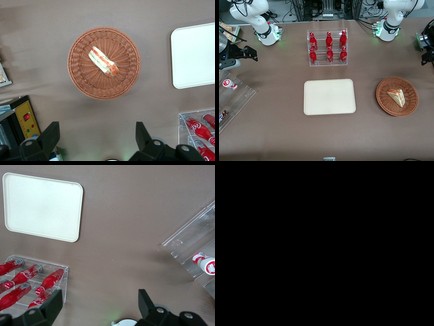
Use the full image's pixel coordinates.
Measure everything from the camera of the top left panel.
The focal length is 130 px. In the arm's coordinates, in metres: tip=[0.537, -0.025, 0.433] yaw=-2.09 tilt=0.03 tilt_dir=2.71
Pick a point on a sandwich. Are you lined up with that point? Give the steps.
Sandwich: pixel (103, 61)
Going straight down, the gripper lands at: (104, 75)
Offset right in the image ≈ -0.003 m
Offset up in the image ≈ 0.065 m
Image right, in the arm's axes = (cos(yaw), sin(yaw)) = (cos(-2.09), sin(-2.09)) = (-0.496, -0.868)
Image up, in the arm's axes = (-sin(yaw), cos(yaw)) = (0.868, -0.496)
Move = offset right × image right + offset up × image up = -0.003 × (-0.496, -0.868) + 0.065 × (0.868, -0.496) = (0.058, -0.030) m
New position = tip + move = (0.537, -0.025) + (0.058, -0.030) = (0.595, -0.055) m
Distance to move = √(0.058² + (-0.030)²) = 0.065 m
Lined up (within 0.02 m)? 0.065 ≥ 0.02, so no
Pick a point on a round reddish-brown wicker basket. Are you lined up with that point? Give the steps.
Round reddish-brown wicker basket: pixel (77, 77)
Going straight down, the gripper lands at: (104, 75)
Offset right in the image ≈ -0.115 m
Offset up in the image ≈ -0.001 m
Image right, in the arm's axes = (cos(yaw), sin(yaw)) = (cos(-2.09), sin(-2.09)) = (-0.496, -0.868)
Image up, in the arm's axes = (-sin(yaw), cos(yaw)) = (0.868, -0.496)
Move = offset right × image right + offset up × image up = -0.115 × (-0.496, -0.868) + (-0.001) × (0.868, -0.496) = (0.056, 0.100) m
New position = tip + move = (0.537, -0.025) + (0.056, 0.100) = (0.593, 0.075) m
Distance to move = √(0.056² + 0.100²) = 0.115 m
Lined up (within 0.02 m)? 0.115 ≥ 0.02, so no
